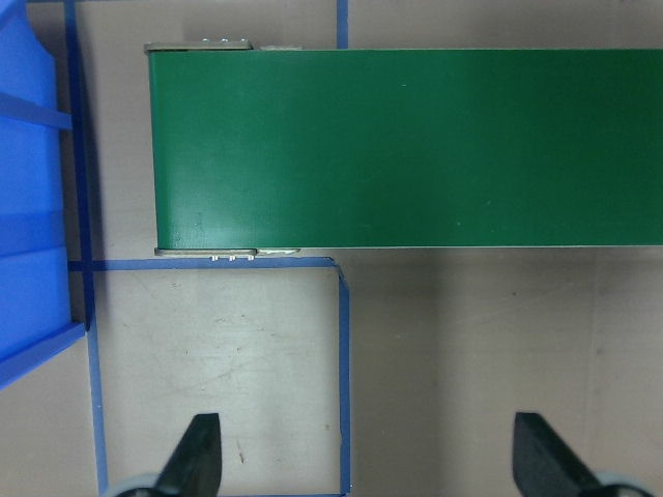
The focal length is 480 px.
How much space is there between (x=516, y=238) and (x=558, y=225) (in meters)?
0.035

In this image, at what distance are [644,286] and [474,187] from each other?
22.0cm

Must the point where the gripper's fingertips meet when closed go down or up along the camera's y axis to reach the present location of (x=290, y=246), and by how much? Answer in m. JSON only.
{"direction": "up", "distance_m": 0.060}

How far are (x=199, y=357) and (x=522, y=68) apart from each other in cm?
37.5

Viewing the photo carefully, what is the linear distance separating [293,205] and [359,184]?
54mm

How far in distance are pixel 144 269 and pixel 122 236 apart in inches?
1.43

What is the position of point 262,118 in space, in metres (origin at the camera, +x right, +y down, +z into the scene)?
(-0.054, -0.100, 0.365)

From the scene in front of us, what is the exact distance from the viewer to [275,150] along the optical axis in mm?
368

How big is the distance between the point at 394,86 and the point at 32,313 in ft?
1.116

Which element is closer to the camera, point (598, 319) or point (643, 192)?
point (643, 192)

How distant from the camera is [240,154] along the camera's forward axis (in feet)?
1.208

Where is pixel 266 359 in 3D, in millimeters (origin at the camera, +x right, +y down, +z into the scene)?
(-65, 105, 461)

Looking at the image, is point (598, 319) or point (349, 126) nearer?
point (349, 126)

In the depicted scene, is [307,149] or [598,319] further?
[598,319]

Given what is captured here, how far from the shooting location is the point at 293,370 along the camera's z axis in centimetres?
46.2

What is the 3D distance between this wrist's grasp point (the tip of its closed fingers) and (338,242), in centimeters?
22.6

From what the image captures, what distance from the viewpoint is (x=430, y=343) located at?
18.12 inches

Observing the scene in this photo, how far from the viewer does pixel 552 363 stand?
18.28 inches

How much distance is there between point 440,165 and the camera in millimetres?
371

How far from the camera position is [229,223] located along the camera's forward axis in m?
0.374

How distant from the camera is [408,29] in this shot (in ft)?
1.393

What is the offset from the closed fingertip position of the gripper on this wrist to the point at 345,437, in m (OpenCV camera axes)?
(-0.001, 0.126, 0.310)

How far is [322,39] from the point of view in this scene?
42.5 cm

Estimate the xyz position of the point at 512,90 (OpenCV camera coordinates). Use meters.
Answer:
(0.135, -0.122, 0.365)

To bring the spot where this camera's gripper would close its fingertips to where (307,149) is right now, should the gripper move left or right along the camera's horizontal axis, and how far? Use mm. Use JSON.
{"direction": "left", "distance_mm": 33}
